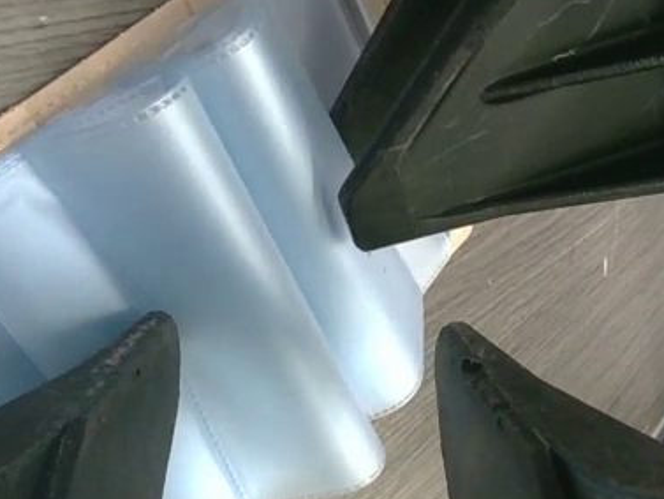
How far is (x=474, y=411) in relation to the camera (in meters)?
0.111

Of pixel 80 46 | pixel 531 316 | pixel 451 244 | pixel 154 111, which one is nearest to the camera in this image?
pixel 154 111

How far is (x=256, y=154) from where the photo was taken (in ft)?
0.439

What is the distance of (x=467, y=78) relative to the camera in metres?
0.129

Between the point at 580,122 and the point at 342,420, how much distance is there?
7.0cm

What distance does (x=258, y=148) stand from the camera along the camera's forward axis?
0.438ft

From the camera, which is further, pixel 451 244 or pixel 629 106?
pixel 451 244

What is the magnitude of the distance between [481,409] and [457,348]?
20 millimetres

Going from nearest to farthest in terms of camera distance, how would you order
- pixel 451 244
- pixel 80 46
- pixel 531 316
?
pixel 80 46
pixel 451 244
pixel 531 316

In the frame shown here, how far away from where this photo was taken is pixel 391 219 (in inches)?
5.52

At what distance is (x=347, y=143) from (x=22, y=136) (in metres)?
0.068

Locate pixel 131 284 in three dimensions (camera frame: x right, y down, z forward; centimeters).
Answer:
(-3.5, 0.6, 13.3)

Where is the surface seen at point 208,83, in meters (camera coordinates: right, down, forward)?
(-0.020, -0.027, 0.125)

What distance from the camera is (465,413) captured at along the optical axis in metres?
0.116

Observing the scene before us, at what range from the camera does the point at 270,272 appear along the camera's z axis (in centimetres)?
13.3

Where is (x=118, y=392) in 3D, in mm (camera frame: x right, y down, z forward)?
(-30, 20, 106)

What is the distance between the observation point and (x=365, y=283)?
0.511ft

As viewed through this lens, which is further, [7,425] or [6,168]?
[6,168]

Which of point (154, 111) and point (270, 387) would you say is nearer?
point (154, 111)

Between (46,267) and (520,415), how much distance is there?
0.080m

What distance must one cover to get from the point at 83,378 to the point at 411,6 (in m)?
0.100

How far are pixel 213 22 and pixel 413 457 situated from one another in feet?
0.462

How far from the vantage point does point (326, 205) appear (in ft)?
0.480
